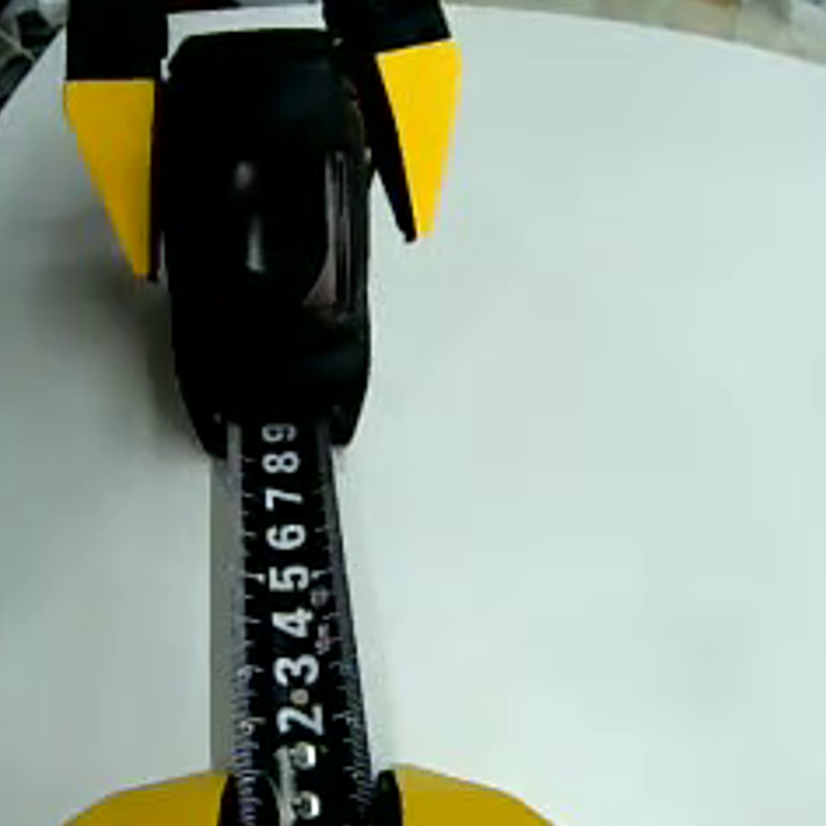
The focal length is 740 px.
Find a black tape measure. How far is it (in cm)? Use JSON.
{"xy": [295, 687], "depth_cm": 12.9}
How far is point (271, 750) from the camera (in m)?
0.119
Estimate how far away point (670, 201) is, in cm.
26.5
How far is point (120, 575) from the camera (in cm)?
15.6
